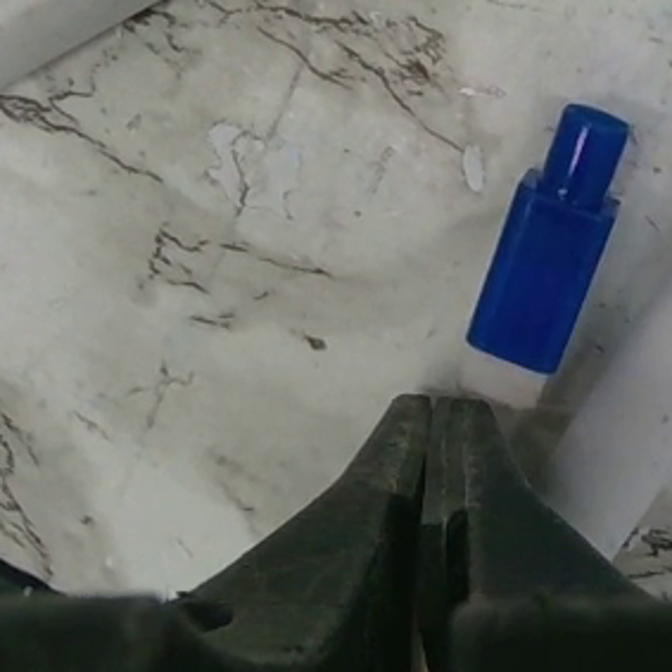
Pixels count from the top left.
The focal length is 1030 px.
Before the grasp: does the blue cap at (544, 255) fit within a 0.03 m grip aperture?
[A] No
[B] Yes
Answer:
[B] Yes
